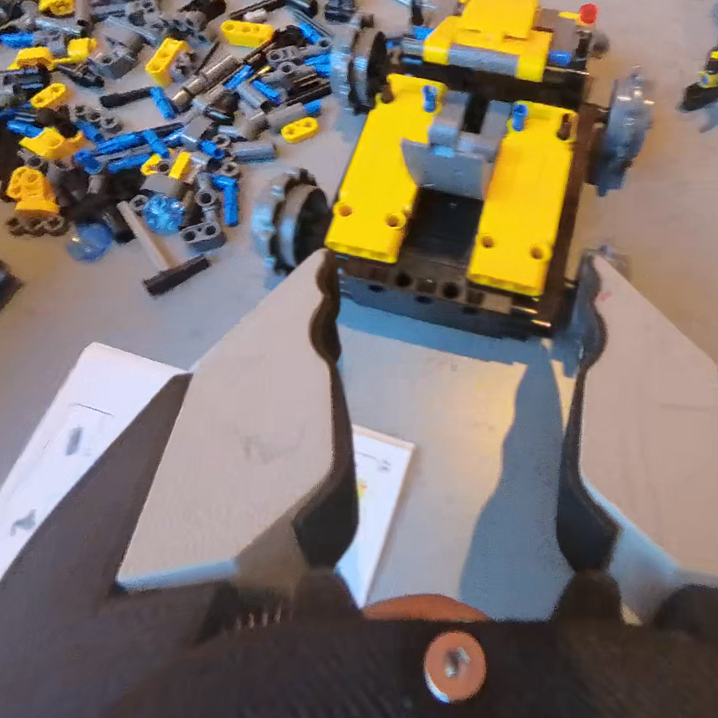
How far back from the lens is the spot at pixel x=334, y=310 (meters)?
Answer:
0.121 m
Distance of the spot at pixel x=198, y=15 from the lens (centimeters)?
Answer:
24.1 cm
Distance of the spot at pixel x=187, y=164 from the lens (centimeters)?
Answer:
22.7 cm
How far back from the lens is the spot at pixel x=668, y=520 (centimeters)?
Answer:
6.3 cm
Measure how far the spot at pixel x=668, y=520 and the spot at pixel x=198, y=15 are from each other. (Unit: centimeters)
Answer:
27.6 cm
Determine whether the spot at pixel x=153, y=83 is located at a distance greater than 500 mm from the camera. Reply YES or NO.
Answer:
NO
